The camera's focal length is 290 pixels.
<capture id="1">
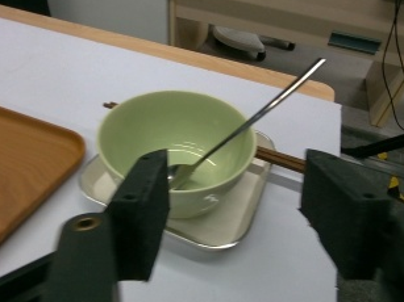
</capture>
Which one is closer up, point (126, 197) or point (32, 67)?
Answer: point (126, 197)
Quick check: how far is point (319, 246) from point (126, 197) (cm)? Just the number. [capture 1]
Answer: 20.3
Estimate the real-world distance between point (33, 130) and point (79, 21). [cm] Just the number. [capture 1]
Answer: 162.8
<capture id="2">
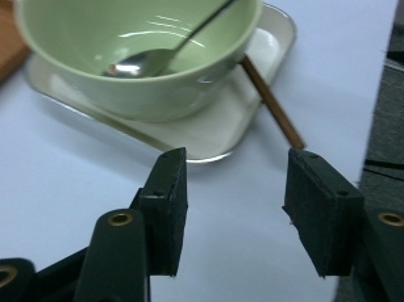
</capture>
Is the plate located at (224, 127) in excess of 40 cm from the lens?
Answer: no
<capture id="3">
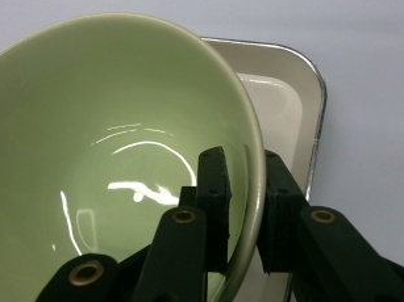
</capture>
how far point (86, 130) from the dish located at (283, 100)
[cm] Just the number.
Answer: 9.9
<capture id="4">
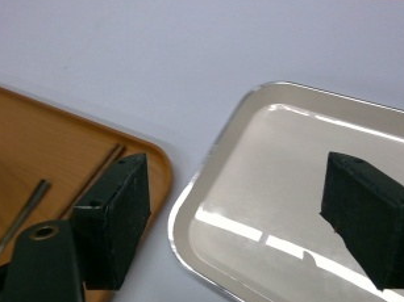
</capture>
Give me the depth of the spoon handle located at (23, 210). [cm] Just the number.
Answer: 23.6
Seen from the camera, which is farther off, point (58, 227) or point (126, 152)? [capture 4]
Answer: point (126, 152)
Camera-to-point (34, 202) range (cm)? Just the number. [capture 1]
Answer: 23.0
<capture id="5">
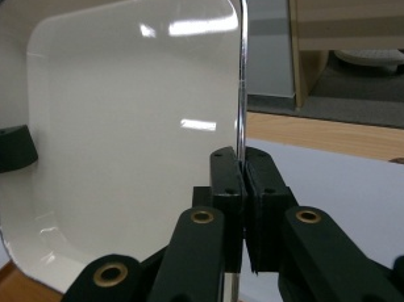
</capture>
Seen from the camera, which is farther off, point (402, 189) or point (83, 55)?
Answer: point (402, 189)
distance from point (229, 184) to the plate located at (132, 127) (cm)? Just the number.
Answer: 9.5
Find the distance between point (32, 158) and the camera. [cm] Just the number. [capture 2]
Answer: 17.3
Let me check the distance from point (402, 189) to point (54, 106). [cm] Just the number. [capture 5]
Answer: 32.7
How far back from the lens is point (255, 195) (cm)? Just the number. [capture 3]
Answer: 6.5
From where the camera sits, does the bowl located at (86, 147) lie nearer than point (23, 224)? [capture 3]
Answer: no
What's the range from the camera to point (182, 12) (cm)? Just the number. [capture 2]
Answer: 19.6
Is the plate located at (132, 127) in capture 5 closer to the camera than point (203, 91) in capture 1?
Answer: yes
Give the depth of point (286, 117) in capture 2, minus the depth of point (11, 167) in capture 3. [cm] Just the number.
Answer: 4.9
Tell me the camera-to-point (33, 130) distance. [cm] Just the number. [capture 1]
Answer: 30.4
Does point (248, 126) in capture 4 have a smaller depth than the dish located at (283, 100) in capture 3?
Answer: no
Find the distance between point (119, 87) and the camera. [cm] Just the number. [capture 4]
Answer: 28.6
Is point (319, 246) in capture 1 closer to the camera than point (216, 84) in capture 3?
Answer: no
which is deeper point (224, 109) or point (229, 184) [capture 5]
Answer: point (224, 109)
